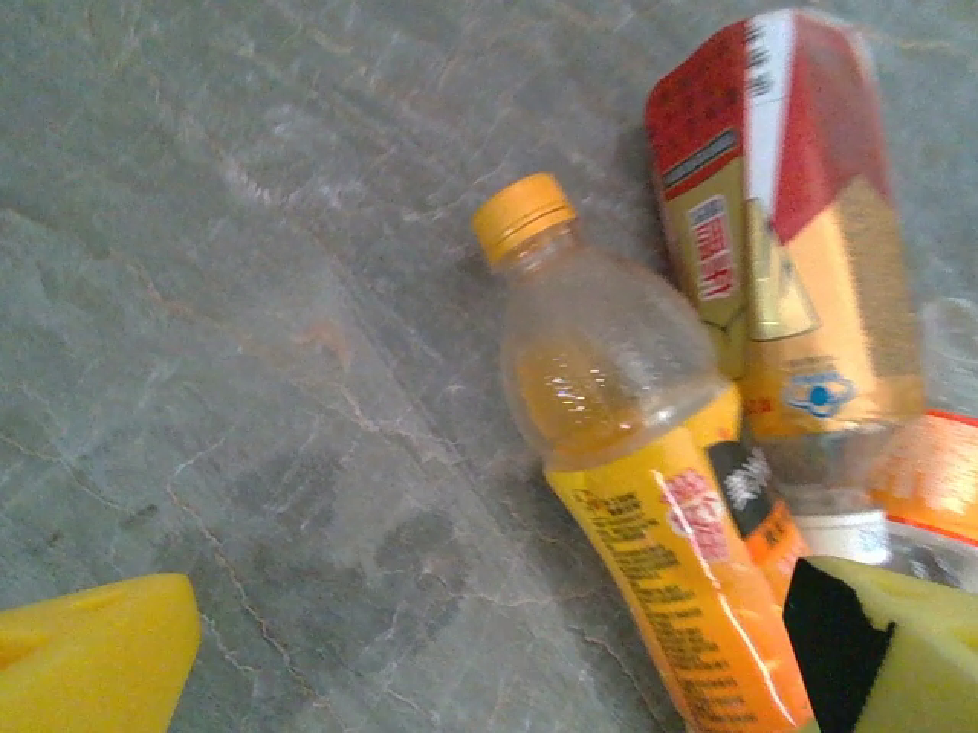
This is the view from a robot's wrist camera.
Seen in this image, does the gripper lie left or right of the orange-capped bottle at (642, 443)? left
Seen in this image, does the red-labelled bottle at (787, 199) lie right or left of the gripper? right
Say whether the red-labelled bottle at (787, 199) appears up or down from the orange-capped bottle at (642, 443) in the image. up
